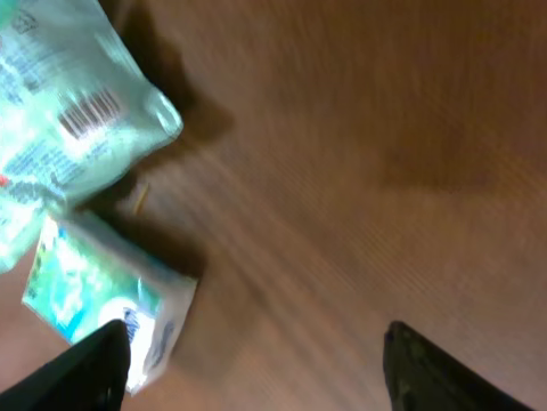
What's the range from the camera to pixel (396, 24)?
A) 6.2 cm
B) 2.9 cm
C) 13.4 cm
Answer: C
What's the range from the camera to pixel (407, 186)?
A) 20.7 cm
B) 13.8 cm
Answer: B
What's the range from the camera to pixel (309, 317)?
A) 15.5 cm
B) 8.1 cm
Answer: A
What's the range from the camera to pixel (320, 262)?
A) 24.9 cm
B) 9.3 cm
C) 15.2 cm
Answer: C
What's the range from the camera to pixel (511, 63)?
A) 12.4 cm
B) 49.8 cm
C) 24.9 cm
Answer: A
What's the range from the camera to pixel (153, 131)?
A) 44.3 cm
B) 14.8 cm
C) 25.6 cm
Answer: B
